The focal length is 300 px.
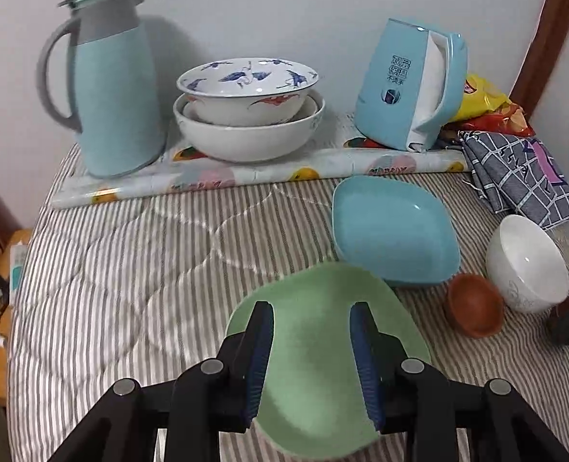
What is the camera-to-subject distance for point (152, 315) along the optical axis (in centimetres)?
24.3

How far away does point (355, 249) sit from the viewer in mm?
298

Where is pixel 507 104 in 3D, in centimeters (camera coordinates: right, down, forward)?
(42.4, -25.0, 41.4)

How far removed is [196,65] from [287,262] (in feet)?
1.11

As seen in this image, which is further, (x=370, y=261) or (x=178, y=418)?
(x=370, y=261)

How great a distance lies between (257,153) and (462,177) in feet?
1.07

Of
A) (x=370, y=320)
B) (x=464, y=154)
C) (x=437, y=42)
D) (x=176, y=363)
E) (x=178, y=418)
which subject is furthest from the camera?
(x=464, y=154)

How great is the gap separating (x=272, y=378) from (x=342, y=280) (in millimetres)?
100

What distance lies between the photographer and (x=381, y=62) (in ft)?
1.18

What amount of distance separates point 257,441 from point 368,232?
234mm

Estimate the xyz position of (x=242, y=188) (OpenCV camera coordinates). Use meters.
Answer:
(-0.050, -0.050, 0.349)

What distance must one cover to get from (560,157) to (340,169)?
2.007 ft

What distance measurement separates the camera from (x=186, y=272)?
0.27 m

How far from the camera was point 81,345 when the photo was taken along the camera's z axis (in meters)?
0.21

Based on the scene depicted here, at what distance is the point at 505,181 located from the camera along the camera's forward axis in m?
0.34

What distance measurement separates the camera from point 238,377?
0.245ft

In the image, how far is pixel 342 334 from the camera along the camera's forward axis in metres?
0.23

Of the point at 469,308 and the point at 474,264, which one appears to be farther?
the point at 474,264

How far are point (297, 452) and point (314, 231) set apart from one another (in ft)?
0.71

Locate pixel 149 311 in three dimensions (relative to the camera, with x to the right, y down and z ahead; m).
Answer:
(-0.125, 0.073, 0.245)

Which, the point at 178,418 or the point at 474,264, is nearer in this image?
the point at 178,418

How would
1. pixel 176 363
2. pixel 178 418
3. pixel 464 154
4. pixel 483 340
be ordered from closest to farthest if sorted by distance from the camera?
1. pixel 178 418
2. pixel 176 363
3. pixel 483 340
4. pixel 464 154

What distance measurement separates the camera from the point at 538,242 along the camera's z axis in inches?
10.69
